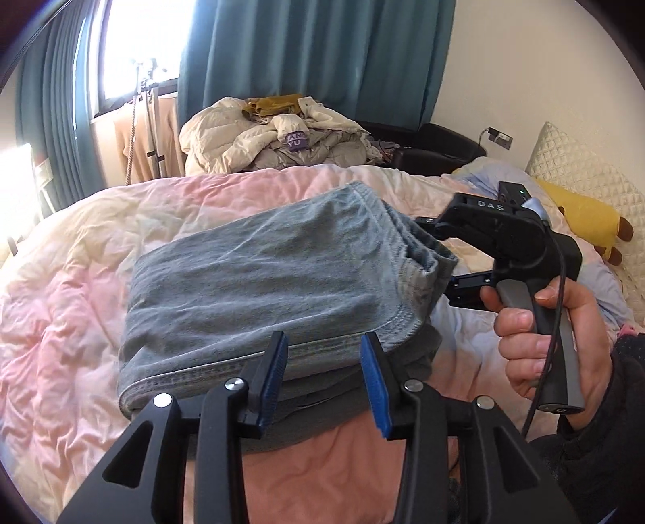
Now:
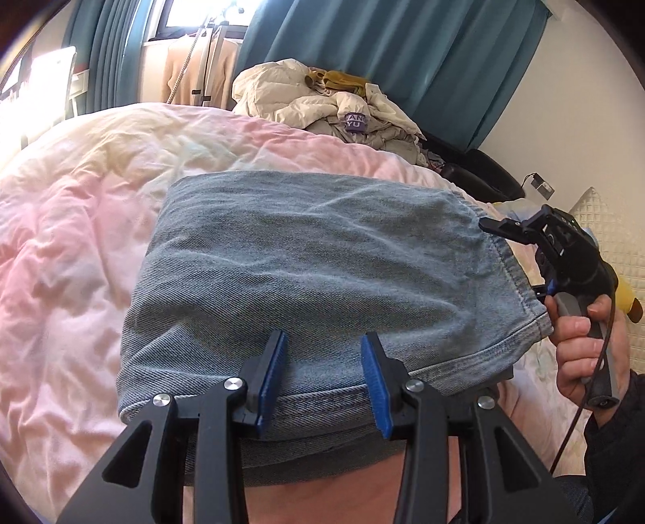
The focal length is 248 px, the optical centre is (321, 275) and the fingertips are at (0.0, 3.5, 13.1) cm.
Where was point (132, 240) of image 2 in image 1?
[120, 310]
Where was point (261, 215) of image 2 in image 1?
[184, 273]
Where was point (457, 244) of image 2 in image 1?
[348, 236]
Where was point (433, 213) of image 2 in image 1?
[322, 221]
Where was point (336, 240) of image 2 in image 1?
[235, 275]
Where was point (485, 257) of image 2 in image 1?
[372, 232]
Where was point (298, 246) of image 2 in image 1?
[210, 287]
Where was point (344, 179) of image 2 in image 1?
[251, 220]
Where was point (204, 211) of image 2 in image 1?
[151, 280]
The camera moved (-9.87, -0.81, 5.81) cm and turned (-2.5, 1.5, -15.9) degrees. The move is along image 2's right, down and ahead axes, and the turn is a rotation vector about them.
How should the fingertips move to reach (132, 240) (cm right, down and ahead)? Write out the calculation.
Same point in image 1: (120, 310)
Lens distortion: too large to triangulate
Estimated depth ≈ 18.5 cm
Right of the camera ≈ -18.1 cm
Down from the camera ≈ -3.4 cm
From the fingertips = (right, down, depth) - fingertips = (-18.1, -3.4, 18.5) - (0.0, 3.5, 13.1) = (-18.1, -6.9, 5.4) cm
Would closing now pinch that exact spot? no
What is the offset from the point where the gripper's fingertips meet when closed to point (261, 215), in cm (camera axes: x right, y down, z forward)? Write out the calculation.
Same point in image 1: (184, 273)
Lens distortion: too large to triangulate
Estimated depth ≈ 16.6 cm
Right of the camera ≈ -4.2 cm
Down from the camera ≈ -4.2 cm
From the fingertips = (right, down, depth) - fingertips = (-4.2, -4.2, 16.6) - (0.0, 3.5, 13.1) = (-4.2, -7.7, 3.5) cm
Would closing now pinch that exact spot? no
